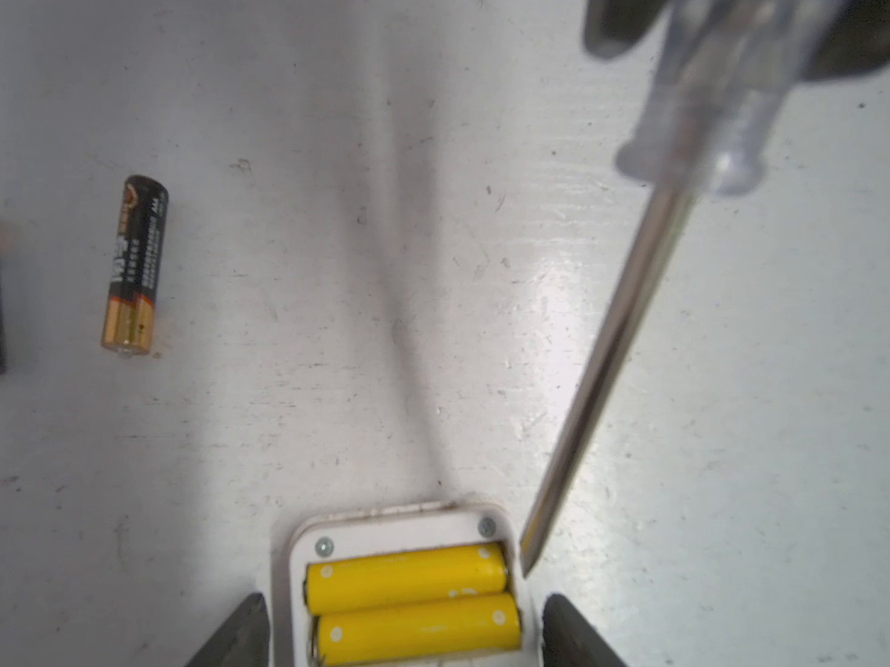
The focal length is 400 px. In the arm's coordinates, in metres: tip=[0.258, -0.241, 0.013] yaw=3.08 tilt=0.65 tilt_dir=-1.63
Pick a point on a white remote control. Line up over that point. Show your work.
White remote control: at (395, 532)
Spot straight below the gripper: (395, 618)
Gap right in the picture ≈ 0.000 m
Gap up in the picture ≈ 0.018 m
Picture right, in the arm's axes = (cos(yaw), sin(yaw)) = (cos(3.08), sin(3.08)) = (-0.998, 0.062)
Picture up, in the arm's axes = (-sin(yaw), cos(yaw)) = (-0.062, -0.998)
Move = gap right × picture right + gap up × picture up = 0.000 × (-0.998, 0.062) + 0.018 × (-0.062, -0.998) = (-0.001, -0.018) m
Goal = tip + move = (0.258, -0.241) + (-0.001, -0.018) = (0.257, -0.259) m
Distance to move = √((-0.001)² + (-0.018)²) = 0.018 m
Lined up already (within 0.02 m)? 0.018 < 0.02, so yes
